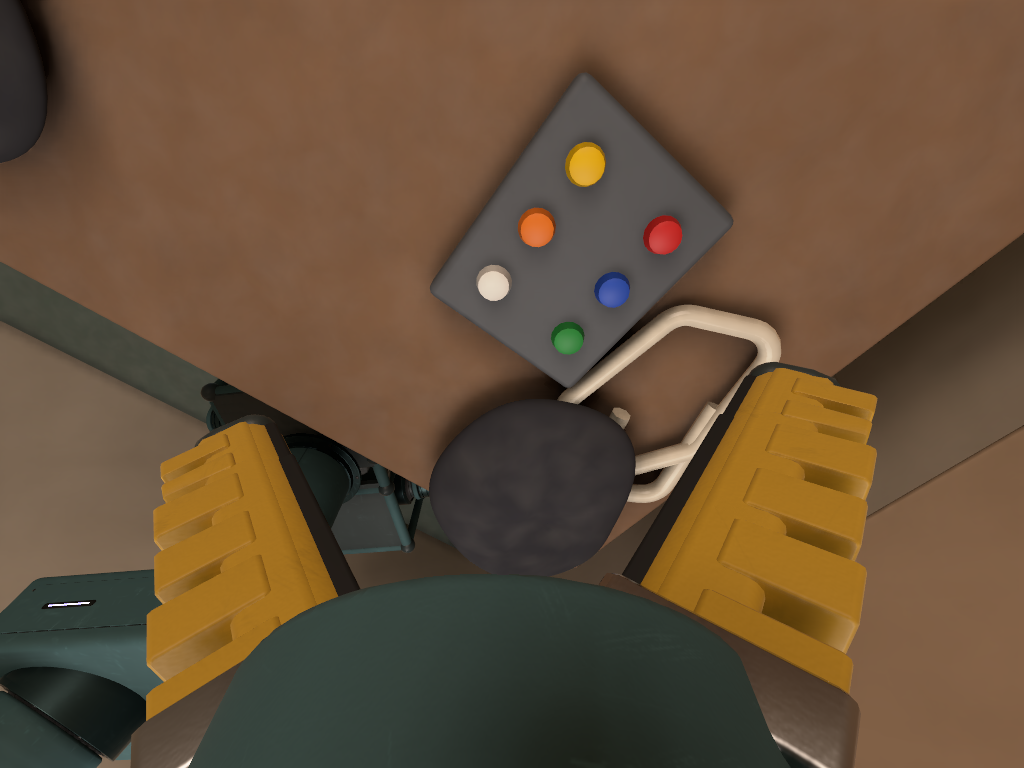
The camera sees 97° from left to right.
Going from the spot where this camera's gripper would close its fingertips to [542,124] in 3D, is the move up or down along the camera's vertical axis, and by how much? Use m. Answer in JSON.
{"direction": "up", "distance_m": 0.221}

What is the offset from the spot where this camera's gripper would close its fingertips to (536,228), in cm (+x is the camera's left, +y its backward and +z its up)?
(-2.1, -26.3, 14.5)

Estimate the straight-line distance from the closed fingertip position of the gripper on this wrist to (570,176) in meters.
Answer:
0.308

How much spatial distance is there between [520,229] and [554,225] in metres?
0.029

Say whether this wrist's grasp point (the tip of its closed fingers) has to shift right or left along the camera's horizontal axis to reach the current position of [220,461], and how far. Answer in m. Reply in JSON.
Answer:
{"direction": "left", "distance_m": 0.060}

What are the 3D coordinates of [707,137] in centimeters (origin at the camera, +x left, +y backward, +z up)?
(-16.3, -37.9, 20.6)

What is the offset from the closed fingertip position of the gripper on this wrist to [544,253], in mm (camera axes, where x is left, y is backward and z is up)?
(-30, -286, 130)

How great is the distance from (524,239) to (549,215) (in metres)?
0.028

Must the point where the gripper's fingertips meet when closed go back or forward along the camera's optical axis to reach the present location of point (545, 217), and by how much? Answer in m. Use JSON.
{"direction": "forward", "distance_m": 0.260}

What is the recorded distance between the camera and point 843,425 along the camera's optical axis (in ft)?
0.267

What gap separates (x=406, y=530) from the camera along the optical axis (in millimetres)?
1048

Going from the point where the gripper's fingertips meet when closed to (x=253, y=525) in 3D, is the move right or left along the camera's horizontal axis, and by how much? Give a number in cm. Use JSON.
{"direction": "left", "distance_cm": 4.4}

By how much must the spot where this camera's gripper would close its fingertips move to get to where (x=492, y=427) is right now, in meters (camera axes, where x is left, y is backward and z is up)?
(0.020, -0.370, -0.032)

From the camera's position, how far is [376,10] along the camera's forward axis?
0.339m

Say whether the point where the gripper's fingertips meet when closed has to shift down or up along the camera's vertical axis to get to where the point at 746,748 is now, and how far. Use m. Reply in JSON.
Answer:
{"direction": "down", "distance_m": 0.017}

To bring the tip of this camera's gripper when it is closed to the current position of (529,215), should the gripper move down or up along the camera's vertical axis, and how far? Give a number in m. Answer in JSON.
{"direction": "up", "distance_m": 0.154}

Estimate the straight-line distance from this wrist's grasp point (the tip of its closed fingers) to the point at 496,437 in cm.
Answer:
37.4

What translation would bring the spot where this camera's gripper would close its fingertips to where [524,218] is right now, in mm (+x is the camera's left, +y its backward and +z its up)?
(-11, -263, 153)

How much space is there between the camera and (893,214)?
409mm

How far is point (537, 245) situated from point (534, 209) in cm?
2.9
